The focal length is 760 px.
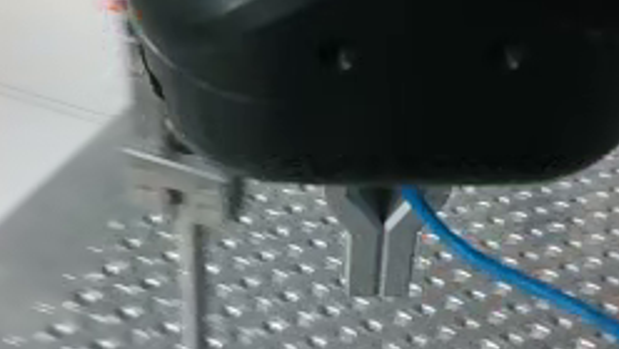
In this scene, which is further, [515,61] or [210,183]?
[210,183]

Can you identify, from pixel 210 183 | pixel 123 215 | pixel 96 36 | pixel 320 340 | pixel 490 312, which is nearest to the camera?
pixel 210 183

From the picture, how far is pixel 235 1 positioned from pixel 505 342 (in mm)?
290

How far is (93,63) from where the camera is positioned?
4.925 ft

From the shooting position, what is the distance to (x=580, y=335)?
0.34 m

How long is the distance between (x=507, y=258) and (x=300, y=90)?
313mm

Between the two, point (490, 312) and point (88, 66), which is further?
point (88, 66)

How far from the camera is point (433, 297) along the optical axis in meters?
0.35

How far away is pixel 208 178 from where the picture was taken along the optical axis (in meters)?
0.20

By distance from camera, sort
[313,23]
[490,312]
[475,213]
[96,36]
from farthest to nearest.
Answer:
[96,36] → [475,213] → [490,312] → [313,23]

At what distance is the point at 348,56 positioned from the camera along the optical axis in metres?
0.08

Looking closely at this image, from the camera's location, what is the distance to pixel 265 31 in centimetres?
7.9

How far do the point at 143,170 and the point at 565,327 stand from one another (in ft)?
0.73

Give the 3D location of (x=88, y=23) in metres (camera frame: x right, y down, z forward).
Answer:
(-0.411, -0.280, 1.449)

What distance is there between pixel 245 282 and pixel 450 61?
0.906 feet

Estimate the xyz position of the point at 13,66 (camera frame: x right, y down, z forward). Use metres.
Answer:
(-0.601, -0.219, 1.576)

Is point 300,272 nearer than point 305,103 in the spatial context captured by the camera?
No

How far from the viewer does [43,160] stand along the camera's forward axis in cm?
147.6

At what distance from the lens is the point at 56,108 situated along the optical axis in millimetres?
1608

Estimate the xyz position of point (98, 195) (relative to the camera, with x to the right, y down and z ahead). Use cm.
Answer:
(-10.7, 1.1, 38.6)

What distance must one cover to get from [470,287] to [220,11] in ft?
0.98

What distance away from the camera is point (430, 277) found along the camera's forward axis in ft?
1.18
